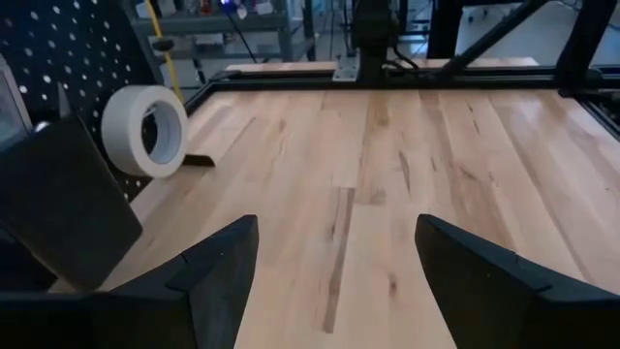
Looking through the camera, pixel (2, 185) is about 19.2 cm away.
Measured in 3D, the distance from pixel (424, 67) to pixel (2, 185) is 73.9 cm.
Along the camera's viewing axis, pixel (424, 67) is 71.8 cm out.
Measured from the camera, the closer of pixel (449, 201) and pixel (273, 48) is pixel (449, 201).
